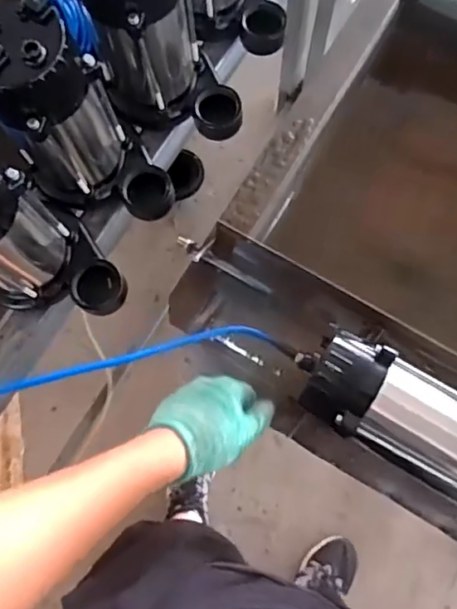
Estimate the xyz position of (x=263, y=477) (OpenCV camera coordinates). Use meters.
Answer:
(0.085, 0.421, 1.420)

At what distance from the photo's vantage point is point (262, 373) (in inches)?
27.50

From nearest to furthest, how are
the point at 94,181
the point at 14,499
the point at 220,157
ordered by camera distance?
1. the point at 14,499
2. the point at 94,181
3. the point at 220,157

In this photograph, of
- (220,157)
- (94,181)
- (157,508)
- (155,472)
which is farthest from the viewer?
(220,157)

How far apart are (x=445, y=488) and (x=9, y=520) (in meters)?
0.365

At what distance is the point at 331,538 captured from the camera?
1.340m

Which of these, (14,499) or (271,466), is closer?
(14,499)

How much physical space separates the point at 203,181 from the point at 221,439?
114.5 centimetres

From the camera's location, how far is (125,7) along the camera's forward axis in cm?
49.5

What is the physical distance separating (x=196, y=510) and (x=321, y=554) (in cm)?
30.0

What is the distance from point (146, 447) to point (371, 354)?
223 mm

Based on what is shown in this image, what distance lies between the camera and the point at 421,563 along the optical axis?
1.317m

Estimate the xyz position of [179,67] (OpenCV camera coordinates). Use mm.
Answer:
(-55, -265, 627)

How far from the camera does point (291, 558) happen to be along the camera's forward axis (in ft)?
4.445

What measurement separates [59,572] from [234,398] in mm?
203

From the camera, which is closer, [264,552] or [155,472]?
[155,472]

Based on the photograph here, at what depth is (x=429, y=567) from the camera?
1314mm

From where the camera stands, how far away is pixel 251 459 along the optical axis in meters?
1.442

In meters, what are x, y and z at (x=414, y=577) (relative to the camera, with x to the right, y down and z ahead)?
(0.417, 0.610, 1.313)

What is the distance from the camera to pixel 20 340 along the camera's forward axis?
63.0 cm

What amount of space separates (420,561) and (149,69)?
1.217 metres

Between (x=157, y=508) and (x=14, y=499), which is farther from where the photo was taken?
(x=157, y=508)

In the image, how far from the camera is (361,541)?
134.1cm
